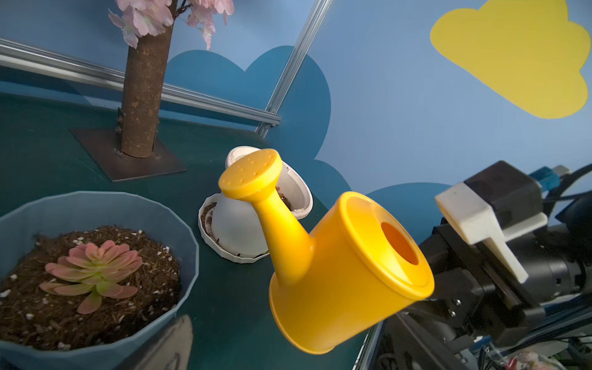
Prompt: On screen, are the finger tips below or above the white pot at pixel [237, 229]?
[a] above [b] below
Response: b

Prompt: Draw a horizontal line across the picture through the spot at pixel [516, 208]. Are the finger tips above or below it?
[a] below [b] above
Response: a

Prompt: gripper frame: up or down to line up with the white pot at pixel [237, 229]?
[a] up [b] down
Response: b

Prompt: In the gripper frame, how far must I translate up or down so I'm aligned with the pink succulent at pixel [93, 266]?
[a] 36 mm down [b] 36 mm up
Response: a

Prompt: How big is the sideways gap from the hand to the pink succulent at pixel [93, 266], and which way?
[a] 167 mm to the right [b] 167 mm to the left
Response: b

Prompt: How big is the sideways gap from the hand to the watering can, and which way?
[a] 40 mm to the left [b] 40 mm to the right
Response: b

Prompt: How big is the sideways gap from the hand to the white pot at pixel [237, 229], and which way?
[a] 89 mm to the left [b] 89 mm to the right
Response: a

